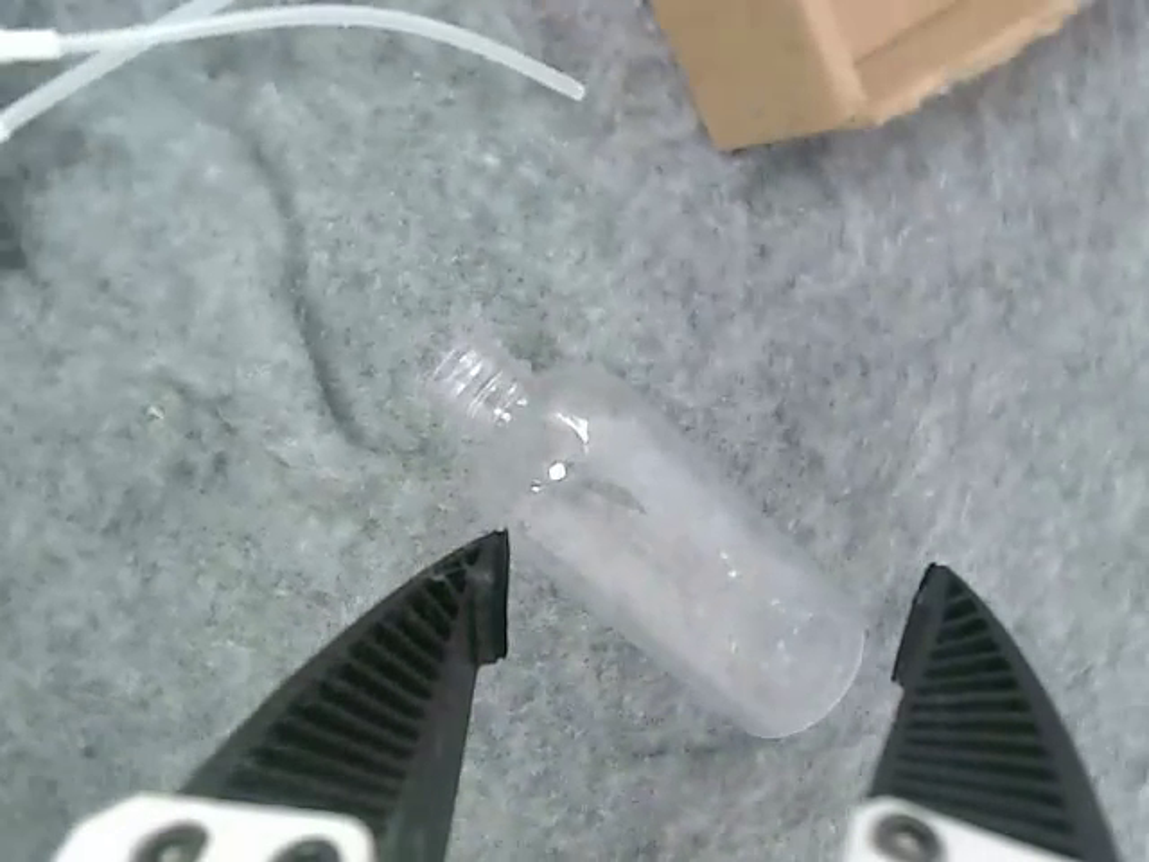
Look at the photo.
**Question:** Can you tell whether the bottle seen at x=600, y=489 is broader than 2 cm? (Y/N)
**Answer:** Y

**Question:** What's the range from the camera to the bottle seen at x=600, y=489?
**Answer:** 20.0 cm.

